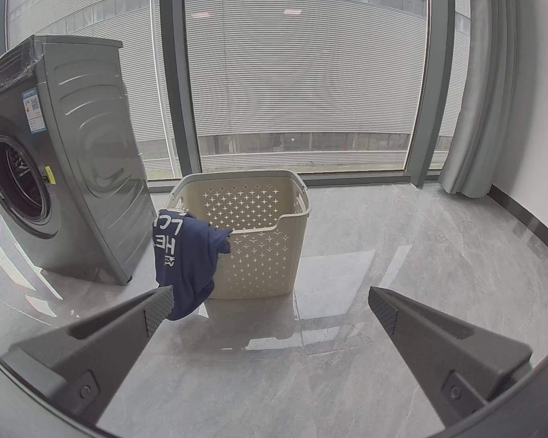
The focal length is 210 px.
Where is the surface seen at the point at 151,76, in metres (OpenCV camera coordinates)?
(-0.665, -0.746, 0.860)

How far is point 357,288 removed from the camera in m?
0.731

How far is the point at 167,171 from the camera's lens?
123.9 cm

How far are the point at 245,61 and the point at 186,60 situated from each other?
31.7 cm

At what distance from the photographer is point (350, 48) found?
0.893 meters

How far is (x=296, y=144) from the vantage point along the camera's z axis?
123.8 centimetres

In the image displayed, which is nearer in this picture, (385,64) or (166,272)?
(166,272)

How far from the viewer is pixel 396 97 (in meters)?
1.083

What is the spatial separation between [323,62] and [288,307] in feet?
3.897

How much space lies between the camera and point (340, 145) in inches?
49.78

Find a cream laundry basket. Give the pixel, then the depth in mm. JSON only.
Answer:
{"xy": [266, 213], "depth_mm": 771}

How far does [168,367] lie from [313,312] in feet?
1.528

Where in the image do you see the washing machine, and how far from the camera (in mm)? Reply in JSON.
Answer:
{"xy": [87, 156], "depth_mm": 463}

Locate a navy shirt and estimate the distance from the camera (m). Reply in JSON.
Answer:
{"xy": [183, 257], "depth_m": 0.465}

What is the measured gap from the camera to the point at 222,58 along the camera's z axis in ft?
2.897

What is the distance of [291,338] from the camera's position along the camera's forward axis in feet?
1.962

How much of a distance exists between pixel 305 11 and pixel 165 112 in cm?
95.5

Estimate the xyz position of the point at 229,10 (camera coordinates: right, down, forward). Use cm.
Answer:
(-21.7, -103.6, 72.2)

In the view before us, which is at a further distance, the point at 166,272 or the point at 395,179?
the point at 395,179

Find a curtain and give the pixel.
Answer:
(483, 83)

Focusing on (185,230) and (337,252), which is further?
(337,252)
